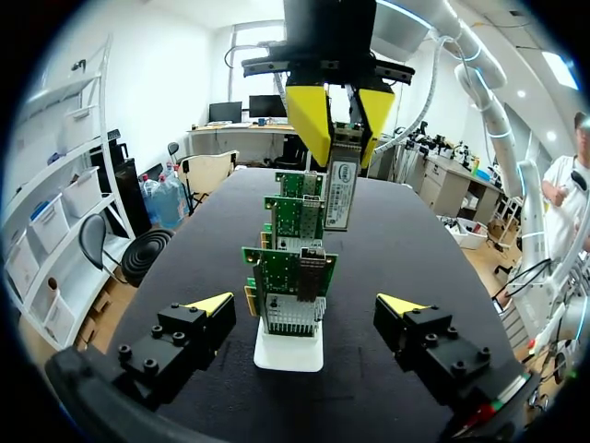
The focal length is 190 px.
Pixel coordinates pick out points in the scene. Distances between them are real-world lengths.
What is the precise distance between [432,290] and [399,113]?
10.147 ft

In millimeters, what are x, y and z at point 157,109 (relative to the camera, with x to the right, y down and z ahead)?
(-1759, -1393, 1500)

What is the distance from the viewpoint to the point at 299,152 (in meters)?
2.339

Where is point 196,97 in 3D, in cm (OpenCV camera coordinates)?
(-163.2, -195.4, 214.0)

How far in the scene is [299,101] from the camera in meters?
0.105

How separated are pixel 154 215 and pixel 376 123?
2.013 meters

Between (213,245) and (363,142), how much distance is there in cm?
32.0

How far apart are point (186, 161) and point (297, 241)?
1.318m

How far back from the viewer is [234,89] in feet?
8.282

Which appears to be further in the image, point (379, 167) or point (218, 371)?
point (379, 167)

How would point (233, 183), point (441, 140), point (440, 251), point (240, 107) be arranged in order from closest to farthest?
point (440, 251) < point (233, 183) < point (441, 140) < point (240, 107)

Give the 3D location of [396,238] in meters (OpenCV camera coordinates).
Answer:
(0.211, 0.029, 0.405)

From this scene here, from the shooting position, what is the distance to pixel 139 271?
507 millimetres

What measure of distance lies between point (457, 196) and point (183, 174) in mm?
2536

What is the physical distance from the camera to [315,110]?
0.104 meters

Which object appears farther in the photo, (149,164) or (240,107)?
(240,107)

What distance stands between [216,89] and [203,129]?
3.434 feet

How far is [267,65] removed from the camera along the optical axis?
4.57 inches

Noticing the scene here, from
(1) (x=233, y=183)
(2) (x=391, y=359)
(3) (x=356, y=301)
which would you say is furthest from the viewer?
(1) (x=233, y=183)

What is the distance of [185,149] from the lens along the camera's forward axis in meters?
2.309

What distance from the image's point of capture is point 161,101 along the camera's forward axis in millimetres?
1524

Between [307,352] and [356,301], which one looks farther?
[356,301]

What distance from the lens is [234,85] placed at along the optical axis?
2.485 meters
